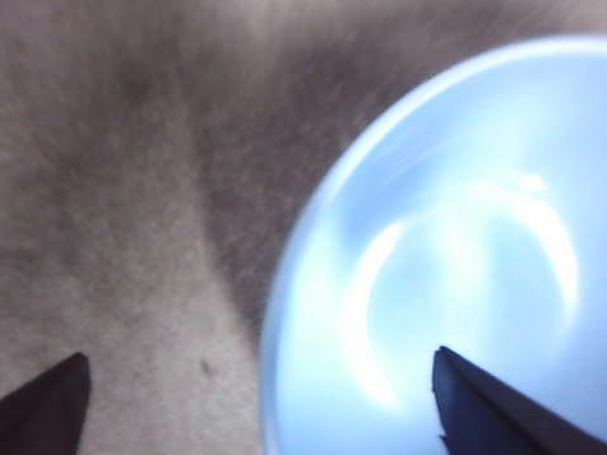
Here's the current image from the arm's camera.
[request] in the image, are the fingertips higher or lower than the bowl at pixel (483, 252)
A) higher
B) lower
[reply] B
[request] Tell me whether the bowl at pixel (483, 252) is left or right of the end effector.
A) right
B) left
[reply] A
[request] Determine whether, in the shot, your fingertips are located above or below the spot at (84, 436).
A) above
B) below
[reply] A
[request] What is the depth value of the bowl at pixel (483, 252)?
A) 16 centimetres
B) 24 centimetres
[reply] A
